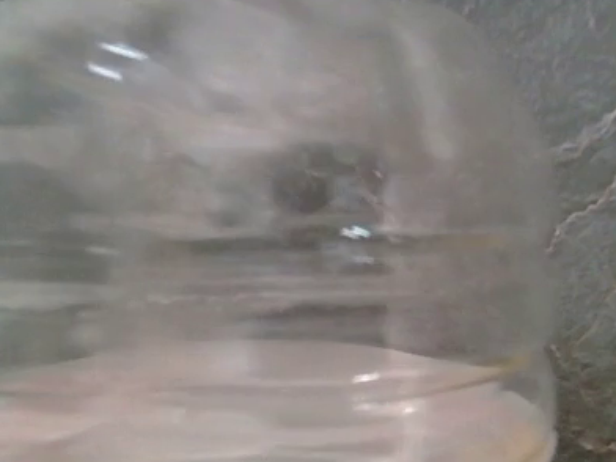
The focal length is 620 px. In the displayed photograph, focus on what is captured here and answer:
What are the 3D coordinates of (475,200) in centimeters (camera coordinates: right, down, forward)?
(2.5, -0.4, 9.2)

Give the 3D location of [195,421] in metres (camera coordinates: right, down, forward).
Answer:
(-0.018, 0.030, 0.095)

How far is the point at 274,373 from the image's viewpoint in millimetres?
95

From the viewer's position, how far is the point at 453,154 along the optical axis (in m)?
0.092

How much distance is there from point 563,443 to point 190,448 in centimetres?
5.9

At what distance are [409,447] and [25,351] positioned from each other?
0.207 ft

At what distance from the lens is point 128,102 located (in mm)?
95

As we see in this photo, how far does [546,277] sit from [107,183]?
6.8 cm

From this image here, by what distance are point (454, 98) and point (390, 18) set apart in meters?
0.015

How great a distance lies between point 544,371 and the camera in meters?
0.093

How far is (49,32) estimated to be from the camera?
3.79 inches

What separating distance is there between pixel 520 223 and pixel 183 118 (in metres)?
0.053

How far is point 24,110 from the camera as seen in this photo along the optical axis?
9.7cm

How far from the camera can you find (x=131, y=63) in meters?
0.095

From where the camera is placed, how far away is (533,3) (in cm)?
9.0

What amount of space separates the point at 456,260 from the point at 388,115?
24 millimetres

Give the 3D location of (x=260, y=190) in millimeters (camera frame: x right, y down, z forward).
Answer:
(-7, -6, 93)

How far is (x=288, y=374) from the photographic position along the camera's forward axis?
0.095 meters
